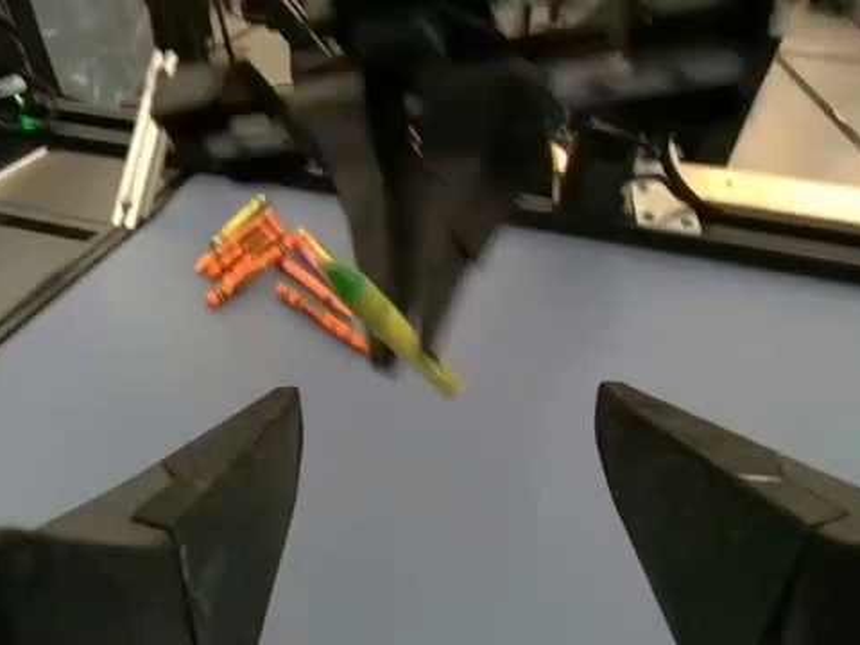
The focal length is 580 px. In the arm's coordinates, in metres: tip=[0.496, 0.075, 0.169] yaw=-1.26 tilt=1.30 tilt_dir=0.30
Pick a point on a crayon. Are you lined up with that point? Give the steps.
Crayon: at (319, 314)
Spot straight below the gripper: below the picture
Offset right in the picture ≈ -0.050 m
Offset up in the picture ≈ 0.236 m
Picture right, in the arm's axes = (cos(yaw), sin(yaw)) = (cos(-1.26), sin(-1.26)) = (0.306, -0.952)
Picture up, in the arm's axes = (-sin(yaw), cos(yaw)) = (0.952, 0.306)
Move = offset right × picture right + offset up × picture up = -0.050 × (0.306, -0.952) + 0.236 × (0.952, 0.306) = (0.209, 0.120) m
New position = tip + move = (0.496, 0.075) + (0.209, 0.120) = (0.705, 0.195) m
Distance to move = √(0.209² + 0.120²) = 0.241 m
Lined up (within 0.02 m)? 0.241 ≥ 0.02, so no
